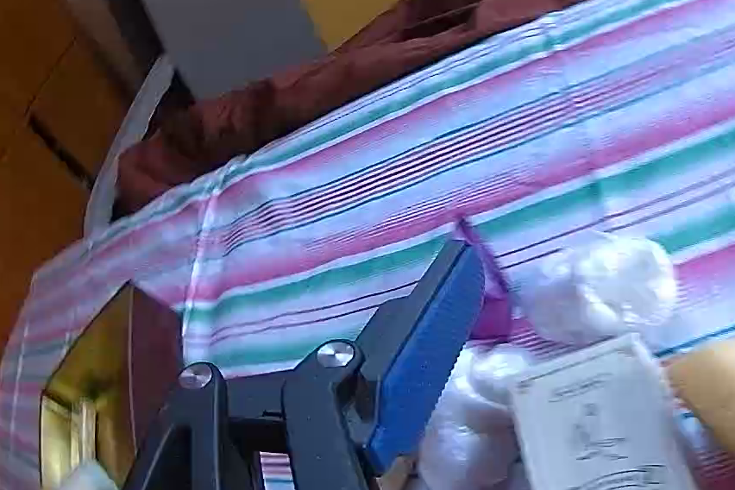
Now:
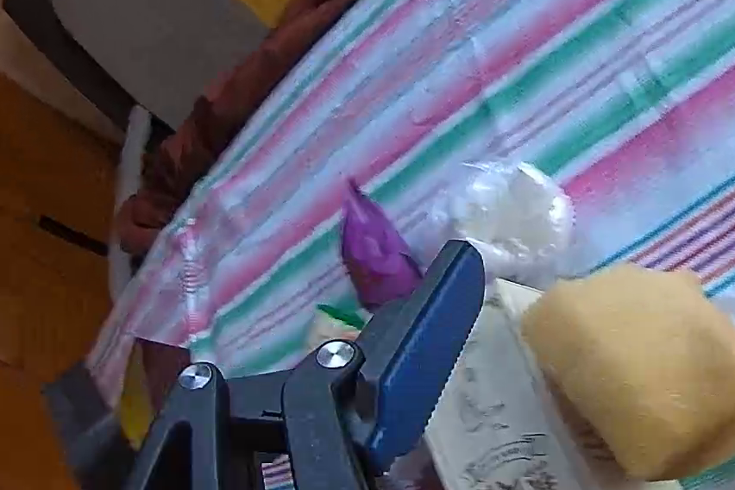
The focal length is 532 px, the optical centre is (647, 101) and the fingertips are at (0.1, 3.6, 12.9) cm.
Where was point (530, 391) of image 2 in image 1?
[654, 428]
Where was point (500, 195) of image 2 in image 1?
[627, 264]
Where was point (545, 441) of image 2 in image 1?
[662, 471]
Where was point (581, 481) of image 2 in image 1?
out of view
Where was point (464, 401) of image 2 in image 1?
[578, 431]
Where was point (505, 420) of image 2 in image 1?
[623, 451]
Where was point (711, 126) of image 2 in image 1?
out of view
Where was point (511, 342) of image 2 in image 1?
[640, 385]
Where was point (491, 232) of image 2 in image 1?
[609, 294]
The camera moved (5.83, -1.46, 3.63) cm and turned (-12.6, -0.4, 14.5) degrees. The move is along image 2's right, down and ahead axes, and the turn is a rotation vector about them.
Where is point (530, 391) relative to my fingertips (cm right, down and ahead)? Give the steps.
In image 1: (654, 428)
Lens distortion: too large to triangulate
Depth by eye ≈ 13.1 cm
Right of the camera ≈ -3.3 cm
Down from the camera ≈ 8.1 cm
Offset = (right, down, depth) - fingertips = (-3.3, 8.1, 13.1) - (0.1, 3.6, 12.9) = (-3.4, 4.5, 0.2) cm
Would the fingertips close on that exact spot? no
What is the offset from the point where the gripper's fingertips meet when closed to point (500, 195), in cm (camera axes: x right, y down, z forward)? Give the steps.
In image 1: (627, 264)
Lens distortion: small
With the camera's turn undone = (627, 264) rotated by (12.6, 0.4, -14.5) degrees = (657, 143)
Shift in x = 657 - 500 = 157 px
Pixels from centre = 657 - 647 = 10 px
Depth = (focal length × move right - pixels from centre × move ahead) / shift = (532 × 5.83 - 10 × 3.63) / 157 = (3101.56 - 36.3) / 157 = 3065.26 / 157 = 19.5 cm
Right of the camera ≈ -5.6 cm
Down from the camera ≈ 3.6 cm
Offset = (right, down, depth) - fingertips = (-5.6, 3.6, 19.5) - (0.1, 3.6, 12.9) = (-5.7, 0.0, 6.6) cm
Would the fingertips close on that exact spot? no
